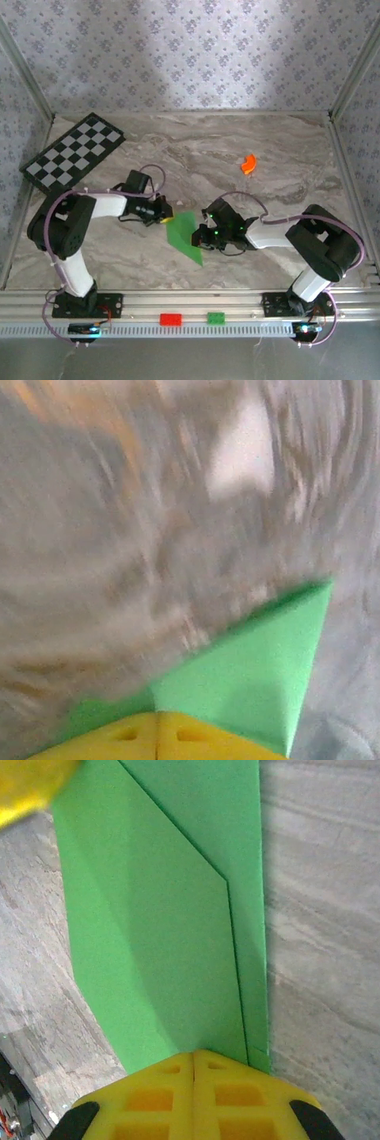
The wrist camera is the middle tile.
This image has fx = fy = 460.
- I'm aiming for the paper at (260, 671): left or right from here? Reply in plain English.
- Right, that's it.
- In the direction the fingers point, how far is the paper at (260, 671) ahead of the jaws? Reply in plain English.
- 1.1 inches forward.
